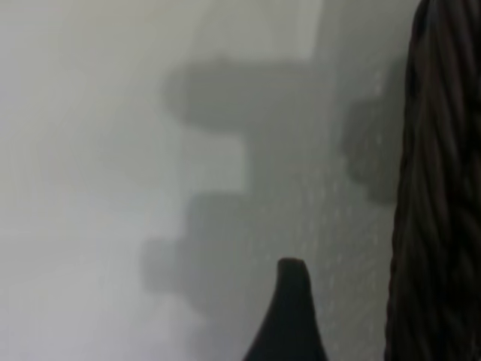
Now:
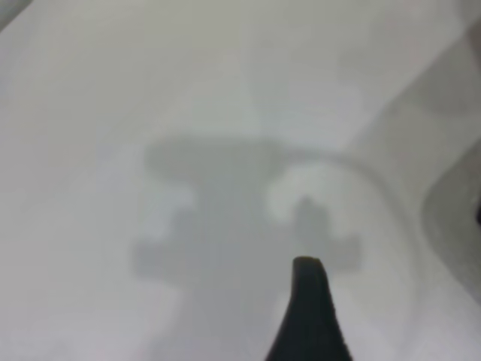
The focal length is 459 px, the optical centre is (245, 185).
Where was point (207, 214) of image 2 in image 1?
[256, 160]
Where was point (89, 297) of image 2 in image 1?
[60, 253]
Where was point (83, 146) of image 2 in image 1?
[78, 17]
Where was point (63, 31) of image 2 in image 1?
out of view
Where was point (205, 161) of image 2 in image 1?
[267, 73]
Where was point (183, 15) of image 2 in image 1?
out of view
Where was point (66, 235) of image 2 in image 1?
[36, 155]
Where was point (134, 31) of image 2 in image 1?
out of view
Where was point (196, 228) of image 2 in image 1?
[235, 178]
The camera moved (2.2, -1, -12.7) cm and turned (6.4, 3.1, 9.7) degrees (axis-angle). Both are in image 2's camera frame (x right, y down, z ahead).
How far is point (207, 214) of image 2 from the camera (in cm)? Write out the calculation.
In image 1: (256, 160)
Lens distortion: small
Without the rotation = (256, 160) rotated by (-6.4, -3.1, -9.7) degrees = (231, 212)
Disparity in x = 231 − 207 = 24 px
Pixels from centre = 231 − 245 = -14 px
Depth = (focal length × move right − pixels from centre × move ahead) ÷ disparity = (459 × 2.2 − (-14) × (-12.7)) ÷ 24 = (1009.8 − 177.8) ÷ 24 = 832 ÷ 24 = 34.7 cm
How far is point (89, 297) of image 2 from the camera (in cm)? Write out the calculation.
In image 1: (60, 253)
Lens distortion: small
Without the rotation = (60, 253) rotated by (-6.4, -3.1, -9.7) degrees = (44, 343)
Disparity in y = 343 − 297 = 46 px
Pixels from centre = 343 − 185 = 158 px
Depth = (focal length × move down − pixels from centre × move ahead) ÷ disparity = (459 × (-1) − 158 × (-12.7)) ÷ 46 = (-459 − (-2006.6)) ÷ 46 = 1547.6 ÷ 46 = 33.6 cm
